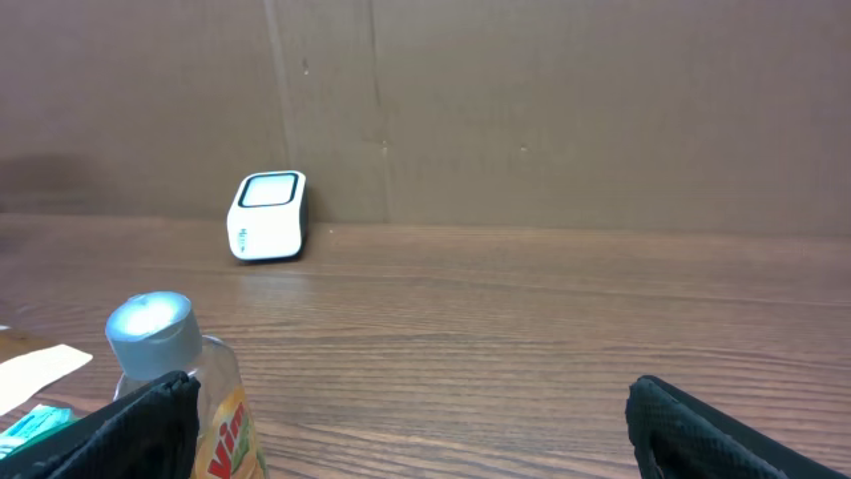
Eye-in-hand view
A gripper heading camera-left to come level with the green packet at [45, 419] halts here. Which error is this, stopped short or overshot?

Stopped short

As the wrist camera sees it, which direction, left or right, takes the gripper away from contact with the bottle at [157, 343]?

Right

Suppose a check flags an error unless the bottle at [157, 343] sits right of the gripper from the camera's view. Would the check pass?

No

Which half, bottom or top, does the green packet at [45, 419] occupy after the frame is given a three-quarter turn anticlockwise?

Top

